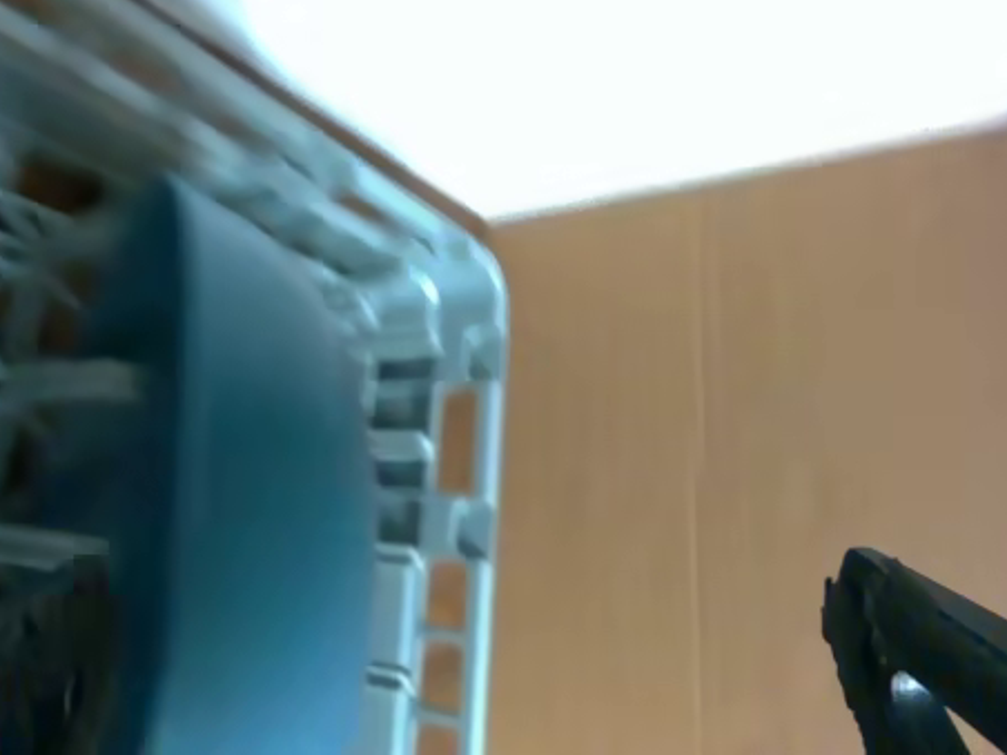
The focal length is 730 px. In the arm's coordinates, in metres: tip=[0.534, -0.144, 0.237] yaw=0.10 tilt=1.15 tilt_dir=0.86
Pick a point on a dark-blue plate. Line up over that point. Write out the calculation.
Dark-blue plate: at (246, 466)
Where the gripper would land: (250, 600)
Error right in the image ≈ -0.002 m
Error up in the image ≈ 0.021 m
Image right, in the arm's axes = (cos(yaw), sin(yaw)) = (cos(0.10), sin(0.10)) = (0.995, 0.100)
Image up, in the arm's axes = (-sin(yaw), cos(yaw)) = (-0.100, 0.995)
Move = error right · image right + error up · image up = -0.002 · (0.995, 0.100) + 0.021 · (-0.100, 0.995) = (-0.004, 0.021) m
Target = tip + move = (0.534, -0.144) + (-0.004, 0.021) = (0.530, -0.123) m
Distance to move = √((-0.004)² + 0.021²) = 0.021 m
Lined up to begin with (within 0.02 m)? 0.021 ≥ 0.02, so no
